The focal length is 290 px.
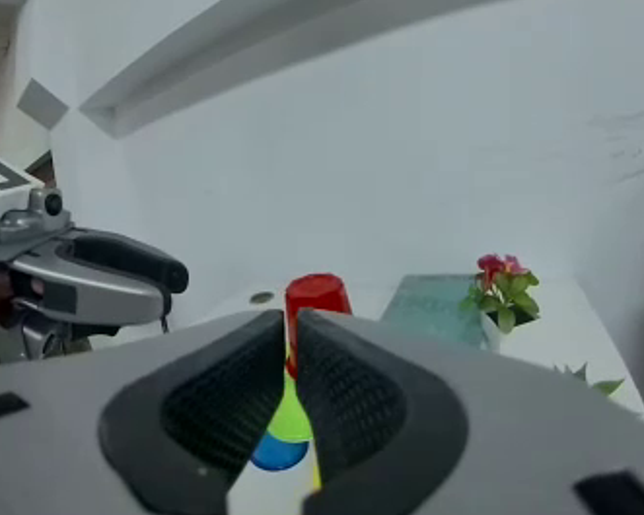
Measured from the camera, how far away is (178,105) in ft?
2.597

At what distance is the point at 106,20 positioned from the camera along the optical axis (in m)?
0.612

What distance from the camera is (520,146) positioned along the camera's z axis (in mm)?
483

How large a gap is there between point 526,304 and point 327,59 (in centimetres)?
59.6

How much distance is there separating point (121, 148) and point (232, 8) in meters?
0.851

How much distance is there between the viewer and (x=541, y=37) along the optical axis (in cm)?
38.0

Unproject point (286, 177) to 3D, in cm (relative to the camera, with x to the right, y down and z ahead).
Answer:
(-8.7, -19.8, 71.9)

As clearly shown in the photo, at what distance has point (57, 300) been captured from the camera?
0.461ft

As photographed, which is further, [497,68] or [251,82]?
[251,82]

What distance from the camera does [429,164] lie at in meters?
0.569

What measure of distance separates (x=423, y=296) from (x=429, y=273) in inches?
3.86

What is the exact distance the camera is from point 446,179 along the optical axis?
567 millimetres

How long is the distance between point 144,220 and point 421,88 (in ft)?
3.642

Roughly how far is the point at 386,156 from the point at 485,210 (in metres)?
0.232

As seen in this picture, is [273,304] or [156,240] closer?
[273,304]

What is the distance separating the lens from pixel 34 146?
4.626ft

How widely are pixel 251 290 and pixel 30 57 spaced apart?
1.277 m

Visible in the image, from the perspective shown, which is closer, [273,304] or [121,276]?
[121,276]

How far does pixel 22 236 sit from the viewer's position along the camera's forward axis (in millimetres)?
144

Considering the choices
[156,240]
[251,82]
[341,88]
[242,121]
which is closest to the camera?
[341,88]

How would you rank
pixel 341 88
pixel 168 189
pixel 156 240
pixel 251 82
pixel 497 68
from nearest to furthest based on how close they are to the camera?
pixel 497 68, pixel 341 88, pixel 251 82, pixel 168 189, pixel 156 240

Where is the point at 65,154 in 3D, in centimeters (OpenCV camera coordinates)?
(-112.2, -37.8, 95.3)

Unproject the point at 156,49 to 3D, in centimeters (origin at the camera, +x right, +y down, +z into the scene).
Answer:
(-45.1, -54.1, 58.3)
